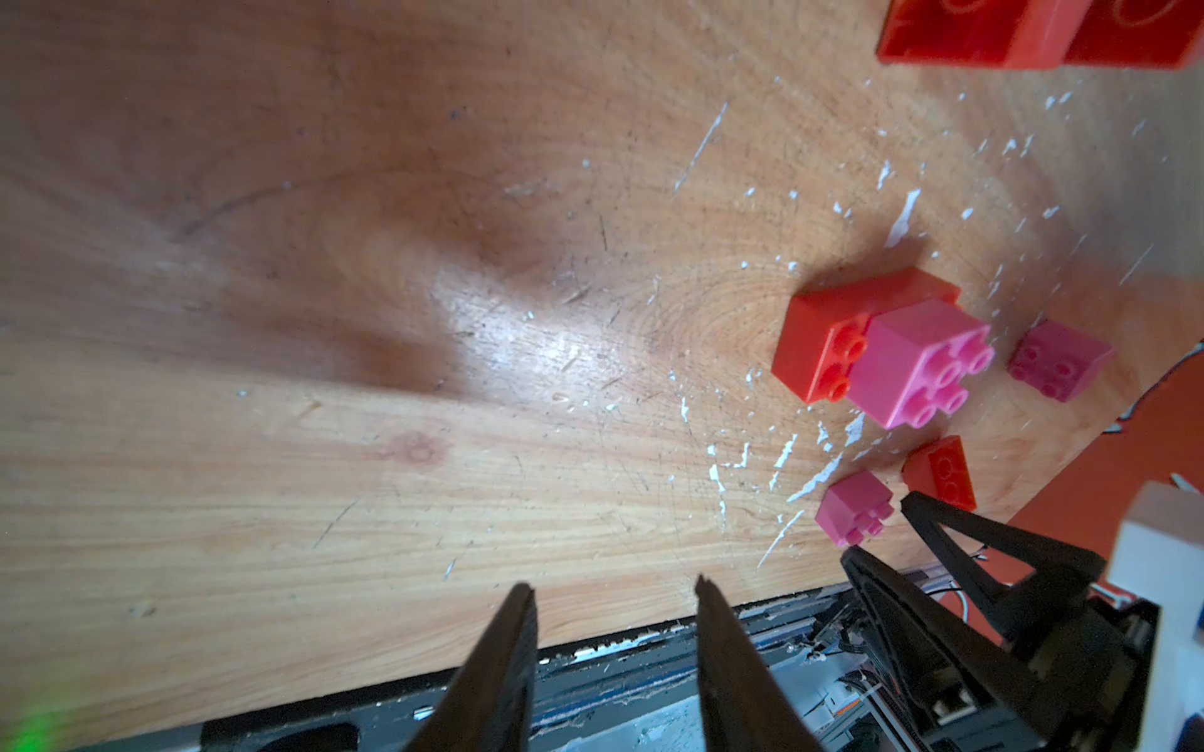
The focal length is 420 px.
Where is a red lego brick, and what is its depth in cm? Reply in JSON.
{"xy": [821, 346], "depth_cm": 13.6}
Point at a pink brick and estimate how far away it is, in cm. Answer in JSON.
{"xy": [925, 340], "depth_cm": 12.5}
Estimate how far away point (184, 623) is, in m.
0.113
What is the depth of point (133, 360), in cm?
7.8
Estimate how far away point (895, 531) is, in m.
0.353
